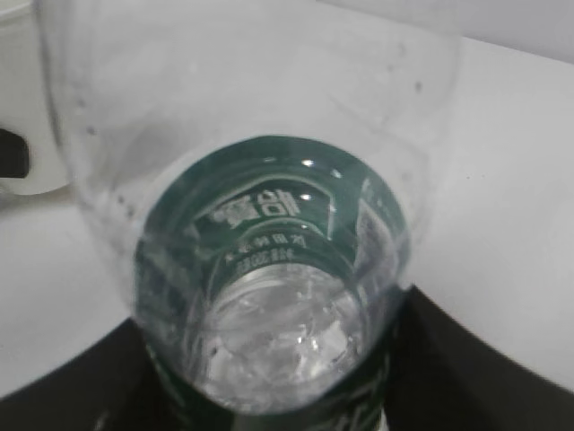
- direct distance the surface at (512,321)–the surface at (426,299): 3.2 inches
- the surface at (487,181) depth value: 8.6 inches
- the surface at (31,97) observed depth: 7.4 inches
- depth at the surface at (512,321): 6.2 inches
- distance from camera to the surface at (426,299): 3.8 inches
